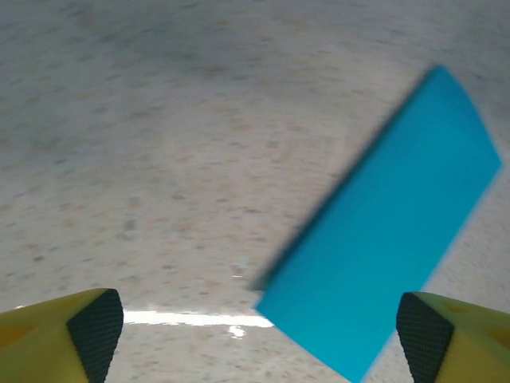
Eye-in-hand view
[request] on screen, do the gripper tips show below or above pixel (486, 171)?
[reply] Below
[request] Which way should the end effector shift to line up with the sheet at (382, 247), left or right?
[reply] Right
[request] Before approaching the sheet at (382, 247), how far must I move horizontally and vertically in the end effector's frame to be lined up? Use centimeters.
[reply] Right by 8 cm; down by 6 cm
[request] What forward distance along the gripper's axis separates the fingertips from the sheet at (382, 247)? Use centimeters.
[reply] 11 cm
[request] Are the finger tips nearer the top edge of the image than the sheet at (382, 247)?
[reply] No
